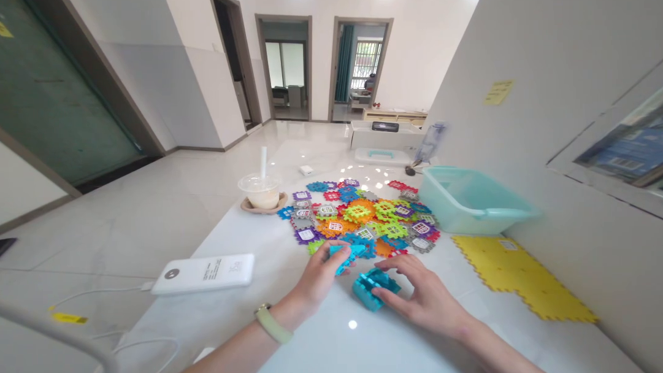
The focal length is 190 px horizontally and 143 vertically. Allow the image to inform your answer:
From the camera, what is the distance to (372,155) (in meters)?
0.891

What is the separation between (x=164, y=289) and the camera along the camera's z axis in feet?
1.030

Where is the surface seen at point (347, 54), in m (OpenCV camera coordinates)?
(0.456, -5.098, 5.363)

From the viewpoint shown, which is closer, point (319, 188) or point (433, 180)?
point (433, 180)

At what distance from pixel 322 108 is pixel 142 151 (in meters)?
3.187

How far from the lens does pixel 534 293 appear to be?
35.9cm

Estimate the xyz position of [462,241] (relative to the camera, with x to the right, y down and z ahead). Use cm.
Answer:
(30.7, 16.7, 45.8)

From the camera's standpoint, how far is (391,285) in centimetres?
31.2

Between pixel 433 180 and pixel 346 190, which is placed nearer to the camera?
pixel 433 180

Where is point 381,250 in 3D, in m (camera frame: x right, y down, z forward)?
(0.107, 0.180, 0.414)

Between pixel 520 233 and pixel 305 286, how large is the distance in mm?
506

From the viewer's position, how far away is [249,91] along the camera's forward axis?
3.220 metres

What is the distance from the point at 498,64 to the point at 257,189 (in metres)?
0.814

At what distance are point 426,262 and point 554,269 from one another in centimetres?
23.8

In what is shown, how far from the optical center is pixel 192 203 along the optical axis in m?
1.681

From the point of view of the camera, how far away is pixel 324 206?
1.719ft

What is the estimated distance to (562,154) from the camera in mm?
383

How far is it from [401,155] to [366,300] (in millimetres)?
814

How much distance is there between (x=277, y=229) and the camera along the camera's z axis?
464mm

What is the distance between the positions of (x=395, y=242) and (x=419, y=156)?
2.049 feet
